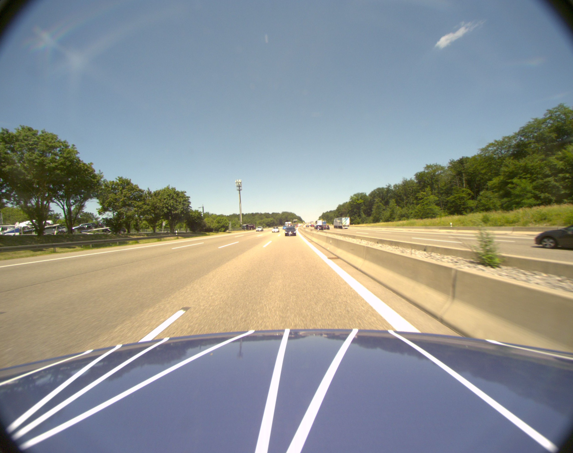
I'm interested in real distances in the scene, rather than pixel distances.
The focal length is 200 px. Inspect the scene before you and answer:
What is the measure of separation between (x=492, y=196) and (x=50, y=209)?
2964 inches

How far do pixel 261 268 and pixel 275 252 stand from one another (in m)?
4.67

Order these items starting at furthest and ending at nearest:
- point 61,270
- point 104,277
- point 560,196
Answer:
1. point 560,196
2. point 61,270
3. point 104,277

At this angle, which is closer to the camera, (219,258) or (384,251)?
(384,251)

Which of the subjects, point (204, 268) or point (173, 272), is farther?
point (204, 268)

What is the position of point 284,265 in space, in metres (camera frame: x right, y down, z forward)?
(-0.12, 1.57, 8.72)

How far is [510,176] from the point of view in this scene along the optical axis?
35.4 metres

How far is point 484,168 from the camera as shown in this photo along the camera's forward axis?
66259 millimetres

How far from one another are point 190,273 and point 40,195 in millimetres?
24572

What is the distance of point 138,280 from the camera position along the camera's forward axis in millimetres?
6632

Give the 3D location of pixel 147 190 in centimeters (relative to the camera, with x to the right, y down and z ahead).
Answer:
(-2680, -720, 3850)

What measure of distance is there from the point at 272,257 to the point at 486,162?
289 feet

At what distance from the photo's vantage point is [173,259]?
36.2 feet

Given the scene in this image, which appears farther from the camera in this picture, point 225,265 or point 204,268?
point 225,265

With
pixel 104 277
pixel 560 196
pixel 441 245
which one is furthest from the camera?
pixel 560 196

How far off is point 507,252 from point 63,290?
1846 centimetres

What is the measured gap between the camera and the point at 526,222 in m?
23.7

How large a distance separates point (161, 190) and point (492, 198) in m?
72.7

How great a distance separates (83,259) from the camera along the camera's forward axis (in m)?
11.7

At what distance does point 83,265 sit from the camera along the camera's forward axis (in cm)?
972

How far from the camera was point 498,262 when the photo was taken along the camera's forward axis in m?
8.01

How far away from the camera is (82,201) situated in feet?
82.3

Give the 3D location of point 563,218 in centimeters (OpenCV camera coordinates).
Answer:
(2919, -104, 2129)
